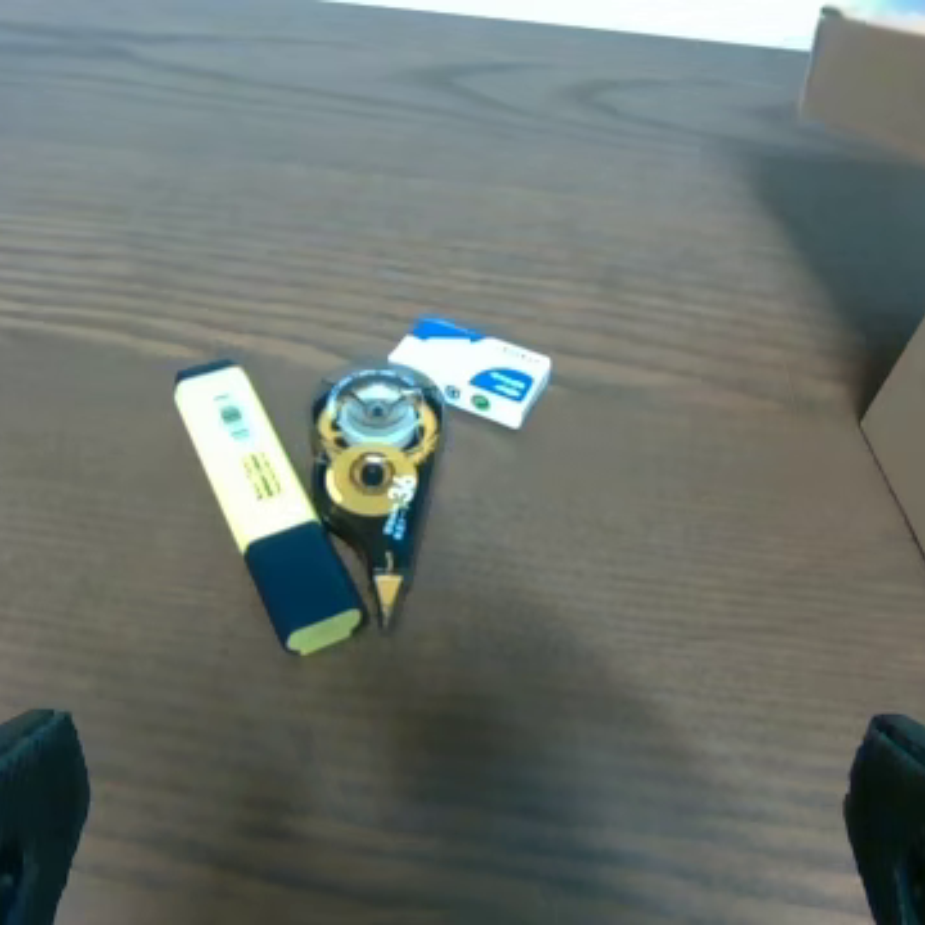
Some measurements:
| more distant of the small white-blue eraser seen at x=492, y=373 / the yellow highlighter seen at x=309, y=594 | The small white-blue eraser |
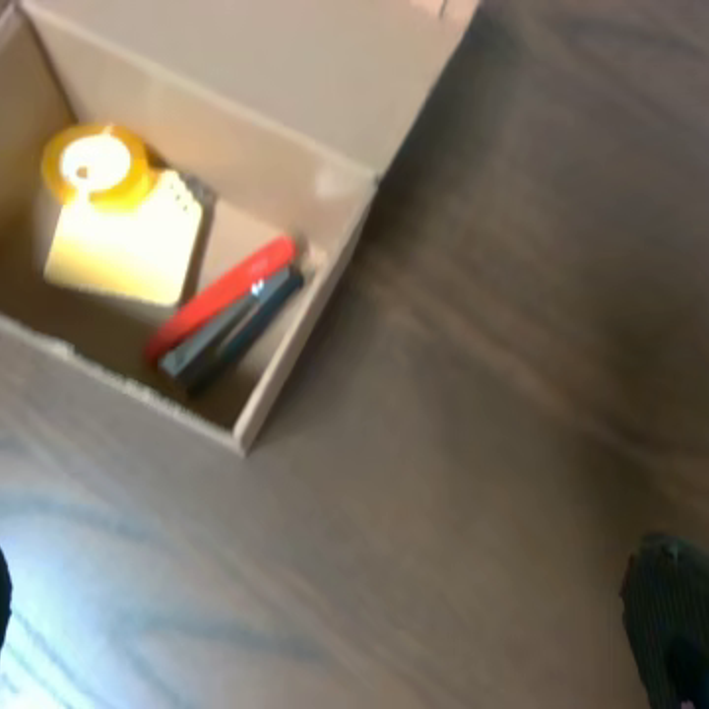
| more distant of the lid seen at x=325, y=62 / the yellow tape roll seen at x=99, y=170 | The yellow tape roll |
